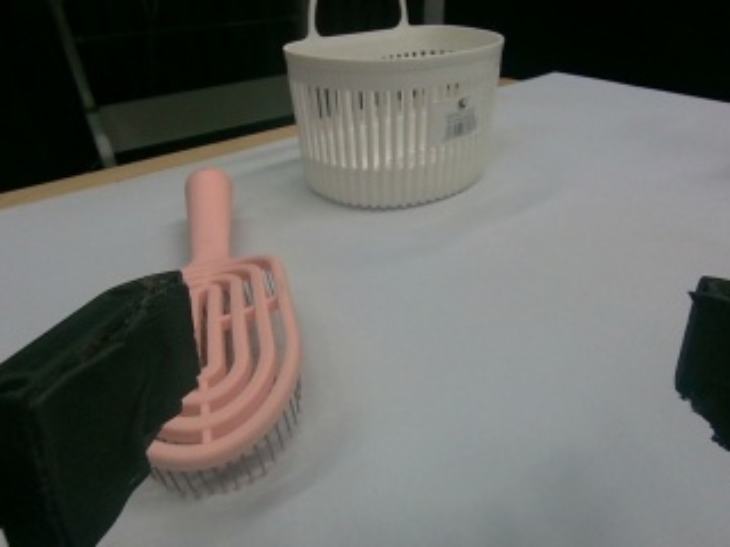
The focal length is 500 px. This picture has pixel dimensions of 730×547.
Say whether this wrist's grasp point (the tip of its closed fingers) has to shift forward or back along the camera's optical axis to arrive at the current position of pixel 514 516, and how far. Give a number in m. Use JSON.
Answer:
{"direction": "forward", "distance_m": 0.048}

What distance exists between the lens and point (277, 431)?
0.194 m

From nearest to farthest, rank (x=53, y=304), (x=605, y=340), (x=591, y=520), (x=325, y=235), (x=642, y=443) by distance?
(x=591, y=520)
(x=642, y=443)
(x=605, y=340)
(x=53, y=304)
(x=325, y=235)

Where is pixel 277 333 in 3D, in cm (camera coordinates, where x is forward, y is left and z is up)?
(24.1, 4.2, -2.9)

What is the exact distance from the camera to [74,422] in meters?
0.062

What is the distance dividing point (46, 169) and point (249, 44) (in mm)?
802

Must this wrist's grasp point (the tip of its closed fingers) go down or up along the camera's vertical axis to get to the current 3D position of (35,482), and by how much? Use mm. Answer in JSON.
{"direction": "down", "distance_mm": 16}

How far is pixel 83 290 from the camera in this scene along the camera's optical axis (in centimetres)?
28.4

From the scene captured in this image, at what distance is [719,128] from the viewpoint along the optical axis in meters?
0.473

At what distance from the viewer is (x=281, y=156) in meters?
0.458

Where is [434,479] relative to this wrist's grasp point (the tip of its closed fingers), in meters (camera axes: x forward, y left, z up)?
(0.061, -0.010, -0.066)

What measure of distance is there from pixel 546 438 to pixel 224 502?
11.9cm

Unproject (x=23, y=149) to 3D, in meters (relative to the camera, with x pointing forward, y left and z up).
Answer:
(1.550, 1.039, 0.379)

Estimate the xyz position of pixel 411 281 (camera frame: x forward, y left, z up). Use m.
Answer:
(0.277, -0.026, -0.005)

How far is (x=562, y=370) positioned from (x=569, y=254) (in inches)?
4.05

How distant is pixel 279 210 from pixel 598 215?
22.4 cm

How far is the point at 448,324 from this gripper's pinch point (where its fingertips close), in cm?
13.5

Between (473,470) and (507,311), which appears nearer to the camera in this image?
(473,470)

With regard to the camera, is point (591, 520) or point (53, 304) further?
point (53, 304)

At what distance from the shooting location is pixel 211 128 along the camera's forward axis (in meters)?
1.831

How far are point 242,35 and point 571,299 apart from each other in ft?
6.039

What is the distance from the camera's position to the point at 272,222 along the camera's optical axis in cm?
34.5

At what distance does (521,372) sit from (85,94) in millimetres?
1699

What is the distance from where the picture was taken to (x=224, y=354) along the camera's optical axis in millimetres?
192

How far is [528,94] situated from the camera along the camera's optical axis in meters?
0.606

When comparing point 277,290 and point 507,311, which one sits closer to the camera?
point 277,290

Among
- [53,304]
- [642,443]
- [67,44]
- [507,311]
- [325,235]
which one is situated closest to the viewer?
[642,443]
